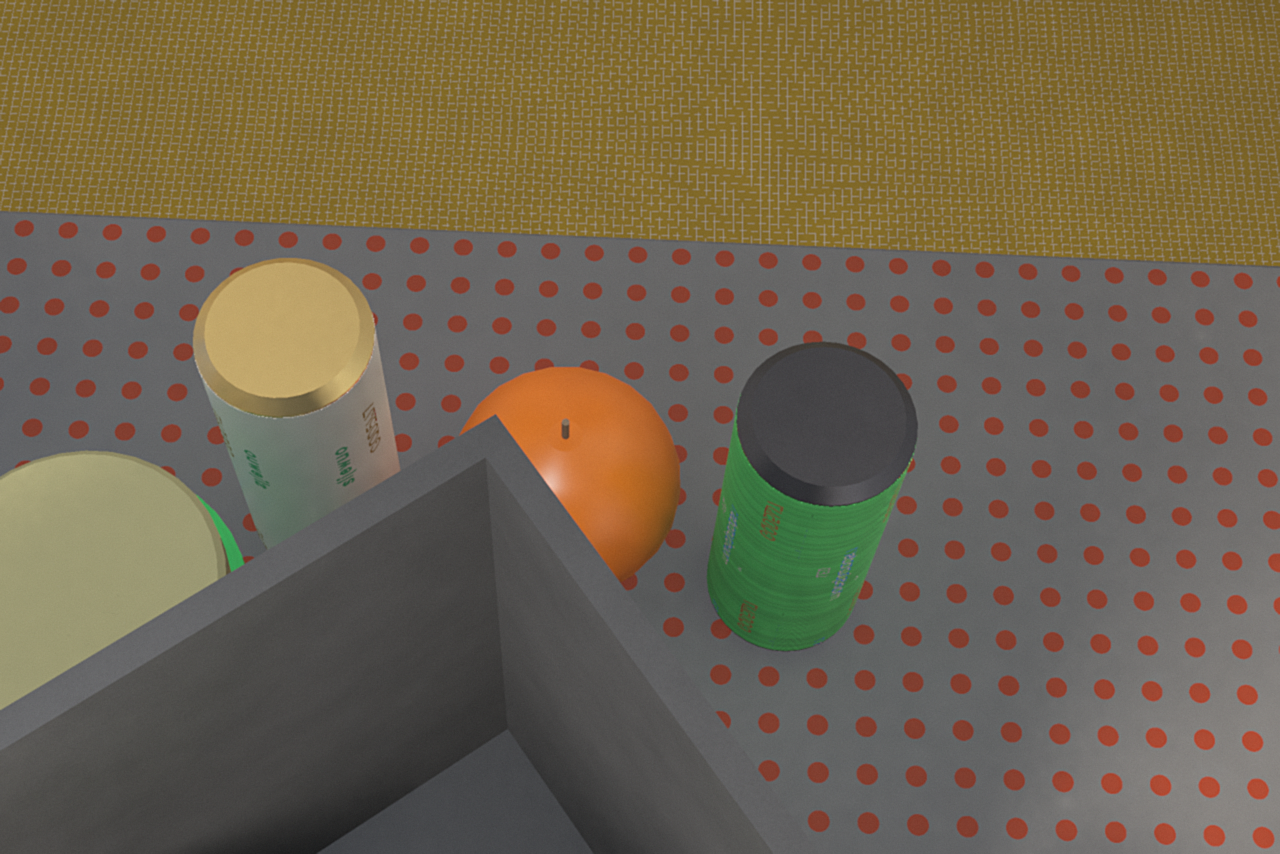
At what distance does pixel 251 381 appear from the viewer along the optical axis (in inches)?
21.99

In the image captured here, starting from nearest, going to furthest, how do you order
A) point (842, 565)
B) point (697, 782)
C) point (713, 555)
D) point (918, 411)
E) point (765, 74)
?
point (697, 782)
point (842, 565)
point (713, 555)
point (918, 411)
point (765, 74)

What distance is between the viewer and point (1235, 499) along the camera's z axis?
0.702 metres

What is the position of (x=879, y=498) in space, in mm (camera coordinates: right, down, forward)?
(69, 21, 560)

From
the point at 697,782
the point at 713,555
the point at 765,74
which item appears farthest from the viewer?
the point at 765,74

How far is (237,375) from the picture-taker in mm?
559

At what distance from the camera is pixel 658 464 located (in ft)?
2.080

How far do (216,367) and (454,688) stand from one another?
118mm

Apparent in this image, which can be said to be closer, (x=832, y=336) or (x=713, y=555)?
(x=713, y=555)

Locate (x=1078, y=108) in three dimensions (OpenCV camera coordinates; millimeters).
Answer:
(426, -309, 1883)

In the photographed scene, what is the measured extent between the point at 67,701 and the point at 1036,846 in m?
0.346

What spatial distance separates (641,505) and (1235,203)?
136.1 centimetres

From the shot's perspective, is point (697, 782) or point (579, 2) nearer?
point (697, 782)

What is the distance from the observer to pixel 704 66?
6.196 ft

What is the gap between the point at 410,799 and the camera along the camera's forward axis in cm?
64.0

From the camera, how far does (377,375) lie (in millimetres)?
584

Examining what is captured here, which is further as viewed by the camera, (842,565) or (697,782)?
(842,565)

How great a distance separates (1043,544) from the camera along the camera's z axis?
2.269ft

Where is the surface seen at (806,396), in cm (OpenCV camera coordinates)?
(4.8, -0.9, 56.3)

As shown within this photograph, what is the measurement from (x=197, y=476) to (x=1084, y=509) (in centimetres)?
31.8

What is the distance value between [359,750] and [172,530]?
9.3cm

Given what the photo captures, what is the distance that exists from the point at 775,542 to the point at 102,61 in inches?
56.99

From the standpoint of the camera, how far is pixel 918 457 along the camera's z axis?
70.5cm
